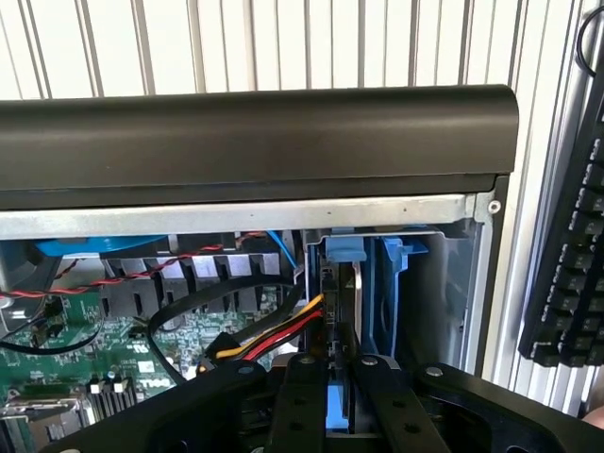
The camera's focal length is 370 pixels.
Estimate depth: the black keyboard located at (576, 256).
29.7 centimeters
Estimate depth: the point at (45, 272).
18.1 centimeters
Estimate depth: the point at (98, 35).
27.5 centimeters
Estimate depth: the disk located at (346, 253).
15.5 centimeters
